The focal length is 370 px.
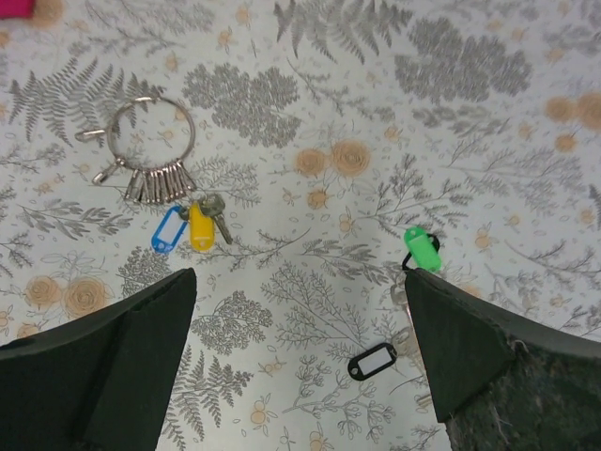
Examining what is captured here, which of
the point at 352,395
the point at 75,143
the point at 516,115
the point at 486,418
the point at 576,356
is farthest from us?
the point at 516,115

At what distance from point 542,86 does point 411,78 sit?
0.481ft

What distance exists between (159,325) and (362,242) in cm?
27.1

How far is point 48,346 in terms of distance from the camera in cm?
7.1

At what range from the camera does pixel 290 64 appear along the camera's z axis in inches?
15.40

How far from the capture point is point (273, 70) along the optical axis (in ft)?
1.277

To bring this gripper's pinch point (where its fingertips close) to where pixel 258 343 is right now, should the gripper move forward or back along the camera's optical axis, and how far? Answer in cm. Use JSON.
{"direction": "forward", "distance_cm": 19.1}

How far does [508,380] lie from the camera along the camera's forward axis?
0.076 meters

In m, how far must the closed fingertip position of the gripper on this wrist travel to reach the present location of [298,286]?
0.205

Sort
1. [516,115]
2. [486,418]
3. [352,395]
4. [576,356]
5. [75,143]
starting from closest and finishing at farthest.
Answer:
[576,356], [486,418], [352,395], [75,143], [516,115]

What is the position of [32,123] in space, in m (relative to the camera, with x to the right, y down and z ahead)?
(-0.275, -0.107, 0.367)

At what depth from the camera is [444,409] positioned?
0.111 meters

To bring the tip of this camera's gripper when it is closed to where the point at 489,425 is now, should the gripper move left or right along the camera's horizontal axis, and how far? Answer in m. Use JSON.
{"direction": "right", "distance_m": 0.043}

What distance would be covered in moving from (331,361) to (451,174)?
0.222 meters

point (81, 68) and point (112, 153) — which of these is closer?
point (112, 153)

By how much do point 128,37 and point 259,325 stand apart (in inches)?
13.11

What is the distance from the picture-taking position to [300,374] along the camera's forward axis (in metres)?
0.337

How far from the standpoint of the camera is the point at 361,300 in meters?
0.351

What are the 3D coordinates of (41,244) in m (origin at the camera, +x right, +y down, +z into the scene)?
(-0.250, 0.014, 0.347)

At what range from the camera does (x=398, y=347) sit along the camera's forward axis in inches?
13.57

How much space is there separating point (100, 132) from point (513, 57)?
449mm

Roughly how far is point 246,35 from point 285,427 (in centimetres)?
39.6

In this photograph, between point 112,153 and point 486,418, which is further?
point 112,153

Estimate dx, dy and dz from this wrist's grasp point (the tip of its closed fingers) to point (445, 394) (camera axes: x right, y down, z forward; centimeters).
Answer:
(4.3, 3.1, -4.0)

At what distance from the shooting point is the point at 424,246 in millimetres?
356

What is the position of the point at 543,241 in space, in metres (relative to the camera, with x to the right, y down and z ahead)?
(0.243, 0.012, 0.369)

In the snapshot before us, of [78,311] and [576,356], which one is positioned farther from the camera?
[78,311]
